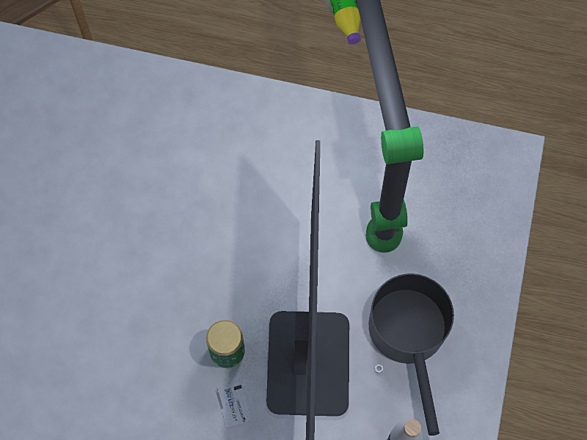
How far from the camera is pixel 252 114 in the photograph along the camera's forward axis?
228.8 cm

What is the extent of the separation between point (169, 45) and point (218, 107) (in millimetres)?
1111

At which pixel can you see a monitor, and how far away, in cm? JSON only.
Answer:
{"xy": [329, 348], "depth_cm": 206.7}

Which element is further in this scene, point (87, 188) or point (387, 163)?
point (87, 188)

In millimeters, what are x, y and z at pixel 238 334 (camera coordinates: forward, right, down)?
(1974, -111, 229)

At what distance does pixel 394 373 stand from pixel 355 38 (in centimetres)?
76.0

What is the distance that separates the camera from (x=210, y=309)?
210.8 centimetres

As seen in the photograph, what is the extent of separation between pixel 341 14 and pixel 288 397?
87.1 cm

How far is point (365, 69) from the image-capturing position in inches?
129.77

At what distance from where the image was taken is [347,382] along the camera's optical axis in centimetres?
204.0

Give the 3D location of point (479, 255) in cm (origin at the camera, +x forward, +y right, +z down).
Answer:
(215.9, 40.8, 7.8)

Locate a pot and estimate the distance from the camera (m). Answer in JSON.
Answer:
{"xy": [412, 328], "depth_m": 2.091}

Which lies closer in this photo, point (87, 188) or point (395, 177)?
point (395, 177)

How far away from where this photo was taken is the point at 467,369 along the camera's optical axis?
6.767 feet

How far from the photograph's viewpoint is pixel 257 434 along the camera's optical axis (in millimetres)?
2008

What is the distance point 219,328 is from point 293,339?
0.180 meters

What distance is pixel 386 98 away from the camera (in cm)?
182.8

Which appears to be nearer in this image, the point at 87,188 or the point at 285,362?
the point at 285,362

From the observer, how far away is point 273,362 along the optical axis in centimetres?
205.5
